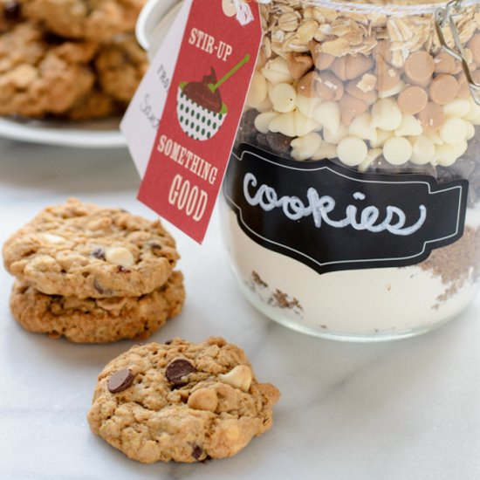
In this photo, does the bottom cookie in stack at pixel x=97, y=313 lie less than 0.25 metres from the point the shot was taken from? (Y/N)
N

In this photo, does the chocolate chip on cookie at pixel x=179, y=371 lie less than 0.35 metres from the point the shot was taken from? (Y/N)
N

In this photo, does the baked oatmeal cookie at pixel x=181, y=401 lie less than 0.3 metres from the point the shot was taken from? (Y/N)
N

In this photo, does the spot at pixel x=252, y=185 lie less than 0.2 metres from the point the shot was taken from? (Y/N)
N

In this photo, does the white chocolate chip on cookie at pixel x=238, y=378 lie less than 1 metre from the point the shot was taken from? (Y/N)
Y

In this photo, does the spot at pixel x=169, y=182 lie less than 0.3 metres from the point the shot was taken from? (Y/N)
N

